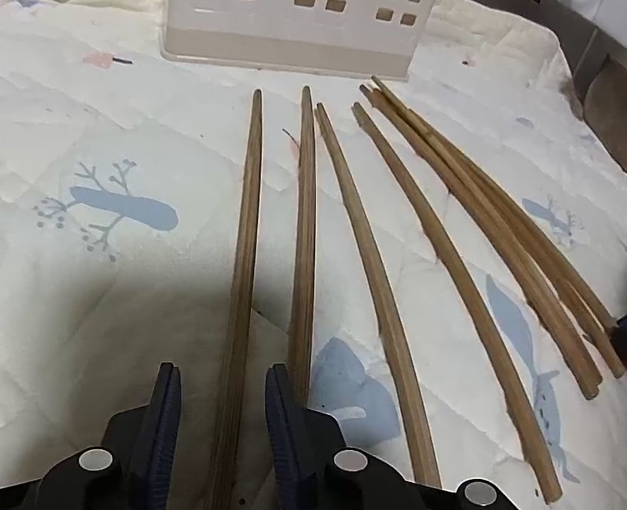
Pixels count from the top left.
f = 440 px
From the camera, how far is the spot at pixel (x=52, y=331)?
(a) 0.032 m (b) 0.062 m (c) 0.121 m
(c)

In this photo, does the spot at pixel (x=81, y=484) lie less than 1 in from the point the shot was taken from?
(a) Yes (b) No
(b)

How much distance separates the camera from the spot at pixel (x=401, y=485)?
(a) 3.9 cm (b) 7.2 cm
(b)

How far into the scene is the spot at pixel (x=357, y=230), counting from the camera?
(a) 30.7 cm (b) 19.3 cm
(b)

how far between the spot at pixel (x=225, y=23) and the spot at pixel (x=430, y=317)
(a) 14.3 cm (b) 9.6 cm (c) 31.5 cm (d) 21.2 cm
(d)

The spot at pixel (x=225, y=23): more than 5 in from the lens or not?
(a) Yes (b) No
(a)

